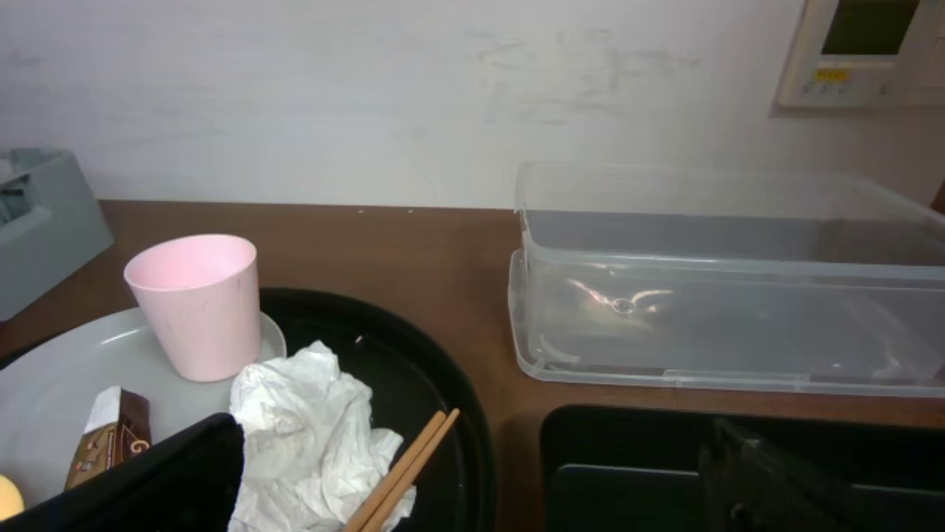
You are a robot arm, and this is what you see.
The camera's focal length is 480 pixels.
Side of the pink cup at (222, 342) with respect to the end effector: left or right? Pretty sure it's left.
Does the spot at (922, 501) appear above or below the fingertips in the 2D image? In the 2D image, the spot at (922, 501) is below the fingertips.
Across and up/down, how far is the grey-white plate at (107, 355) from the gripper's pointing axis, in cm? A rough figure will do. You'd move 27 cm to the left and 14 cm down.
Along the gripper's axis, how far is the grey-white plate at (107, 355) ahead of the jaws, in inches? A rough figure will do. Around 9 in forward.
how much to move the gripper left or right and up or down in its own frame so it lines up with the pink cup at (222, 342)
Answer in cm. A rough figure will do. To center the pink cup at (222, 342) on the tool axis, the gripper moves 16 cm to the left and 11 cm down.
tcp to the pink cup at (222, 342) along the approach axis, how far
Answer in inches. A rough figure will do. Approximately 8 in.
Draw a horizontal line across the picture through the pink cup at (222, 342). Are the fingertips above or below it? In the picture, the fingertips are below the pink cup at (222, 342).
